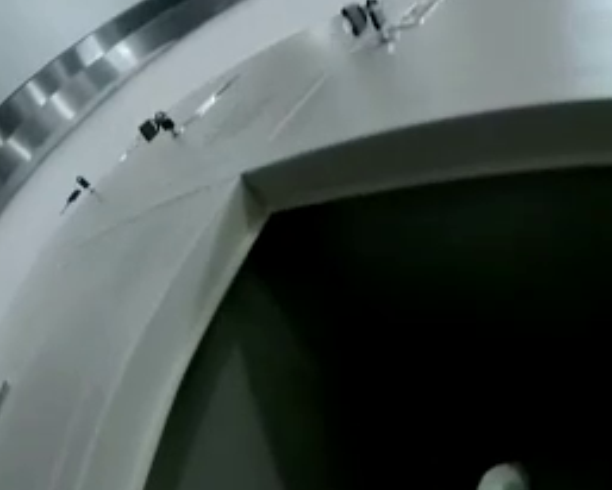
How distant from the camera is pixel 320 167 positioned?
189 millimetres

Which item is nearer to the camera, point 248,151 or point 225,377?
point 225,377

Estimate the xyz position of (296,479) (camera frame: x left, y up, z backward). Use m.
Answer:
(0.017, -0.149, -0.215)

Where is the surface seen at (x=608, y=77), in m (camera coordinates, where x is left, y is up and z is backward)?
(-0.109, 0.077, -0.108)

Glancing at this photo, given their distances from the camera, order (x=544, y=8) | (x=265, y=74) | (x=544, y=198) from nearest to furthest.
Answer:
(x=544, y=198) → (x=544, y=8) → (x=265, y=74)

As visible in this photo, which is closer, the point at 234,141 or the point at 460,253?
the point at 460,253

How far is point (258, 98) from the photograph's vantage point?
35.6cm

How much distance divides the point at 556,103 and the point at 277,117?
0.19m

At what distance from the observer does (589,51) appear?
0.427ft

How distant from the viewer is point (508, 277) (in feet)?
0.57

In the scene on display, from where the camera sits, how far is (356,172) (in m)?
0.18

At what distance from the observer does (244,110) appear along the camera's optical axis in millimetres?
351

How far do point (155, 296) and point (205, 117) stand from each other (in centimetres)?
30.9

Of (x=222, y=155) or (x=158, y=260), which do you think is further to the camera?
(x=222, y=155)

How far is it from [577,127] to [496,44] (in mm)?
99

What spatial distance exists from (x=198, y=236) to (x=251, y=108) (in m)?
0.18

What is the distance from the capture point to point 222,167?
25.4 centimetres

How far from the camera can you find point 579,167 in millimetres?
114

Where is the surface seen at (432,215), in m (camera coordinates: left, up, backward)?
(-0.059, 0.016, -0.171)

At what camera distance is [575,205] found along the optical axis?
0.13 meters

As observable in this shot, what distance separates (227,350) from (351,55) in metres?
0.24

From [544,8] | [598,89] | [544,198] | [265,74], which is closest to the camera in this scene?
[598,89]

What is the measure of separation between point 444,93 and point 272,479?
23.2 cm
